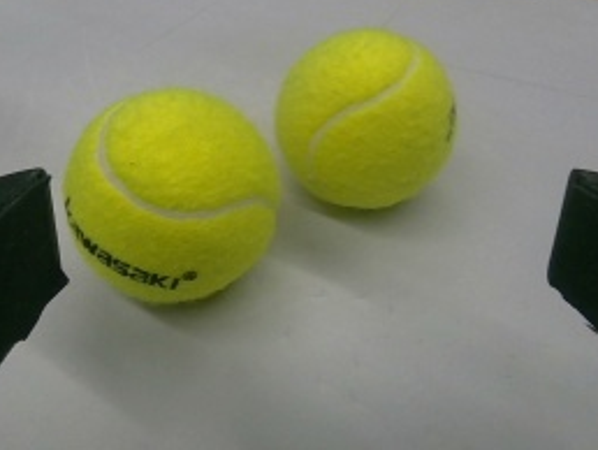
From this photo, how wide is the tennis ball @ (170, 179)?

Approximately 6.0 cm.

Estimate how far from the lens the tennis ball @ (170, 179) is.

The camera is 12.9 cm from the tennis ball @ (170, 179).

